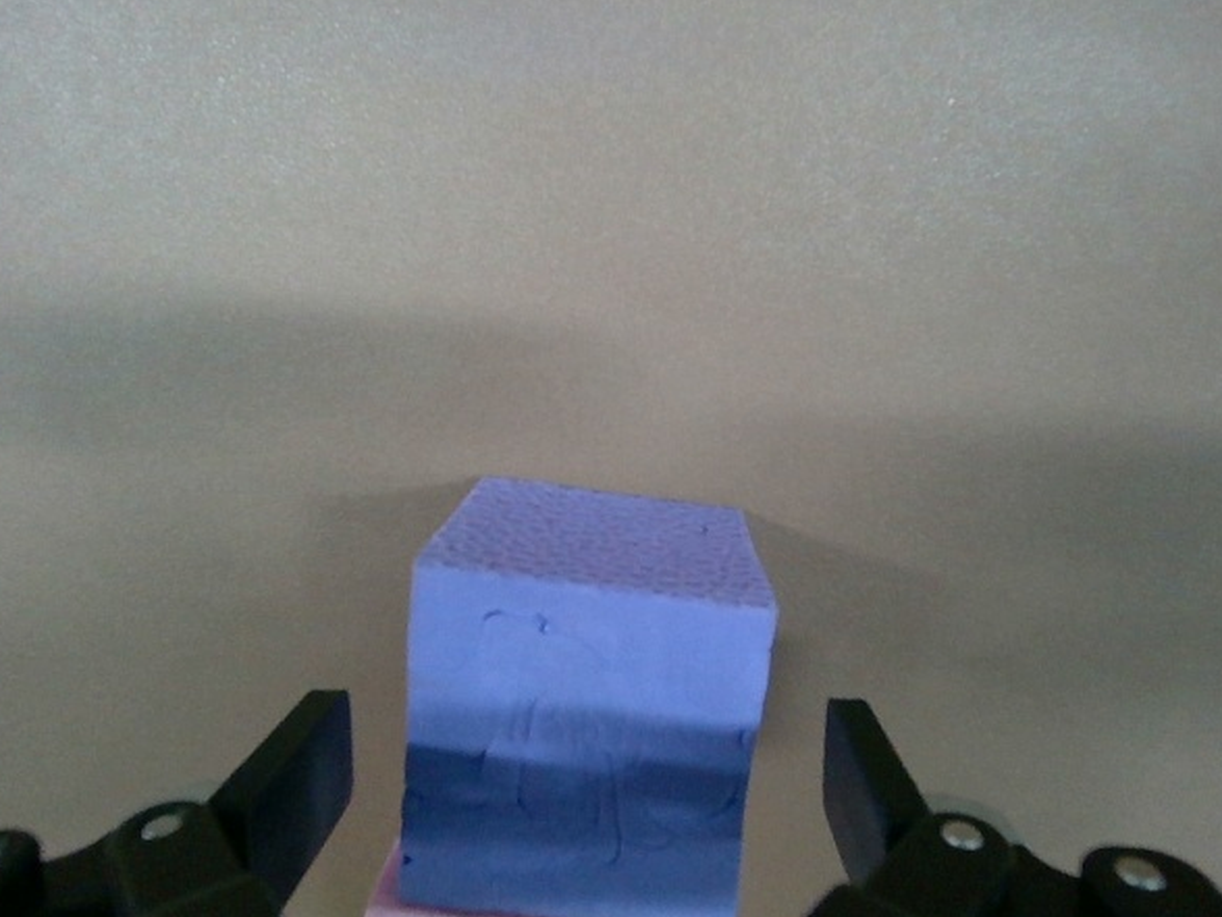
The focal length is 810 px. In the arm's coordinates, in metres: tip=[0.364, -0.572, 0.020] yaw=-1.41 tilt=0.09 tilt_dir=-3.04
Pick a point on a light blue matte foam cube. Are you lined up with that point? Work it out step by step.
Light blue matte foam cube: at (589, 643)
Where the gripper would land: (589, 737)
Offset right in the picture: about 0.003 m
Offset up in the picture: about 0.036 m
Picture right, in the arm's axes = (cos(yaw), sin(yaw)) = (cos(-1.41), sin(-1.41)) = (0.160, -0.987)
Picture up, in the arm's axes = (-sin(yaw), cos(yaw)) = (0.987, 0.160)
Move = offset right * picture right + offset up * picture up = 0.003 * (0.160, -0.987) + 0.036 * (0.987, 0.160) = (0.036, 0.003) m
New position = tip + move = (0.364, -0.572) + (0.036, 0.003) = (0.400, -0.569) m
Length of the move = sqrt(0.036^2 + 0.003^2) = 0.036 m
Lined up (within 0.02 m)? 0.036 >= 0.02, so no
